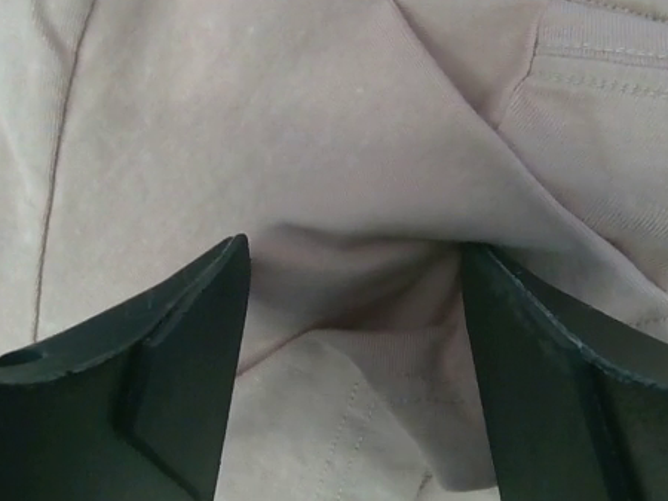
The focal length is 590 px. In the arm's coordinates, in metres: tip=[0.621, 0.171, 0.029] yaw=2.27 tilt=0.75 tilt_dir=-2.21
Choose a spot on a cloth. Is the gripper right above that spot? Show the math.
Cloth: at (365, 42)
Where the gripper would land: (353, 247)
Gap right in the picture ≈ 0.005 m
Gap up in the picture ≈ 0.051 m
Picture right, in the arm's axes = (cos(yaw), sin(yaw)) = (cos(2.27), sin(2.27)) = (-0.644, 0.765)
Picture up, in the arm's axes = (-sin(yaw), cos(yaw)) = (-0.765, -0.644)
Move = gap right × picture right + gap up × picture up = 0.005 × (-0.644, 0.765) + 0.051 × (-0.765, -0.644) = (-0.042, -0.029) m
New position = tip + move = (0.621, 0.171) + (-0.042, -0.029) = (0.579, 0.142) m
Length of the move = √((-0.042)² + (-0.029)²) = 0.051 m
Lined up (within 0.02 m)? 0.051 ≥ 0.02, so no
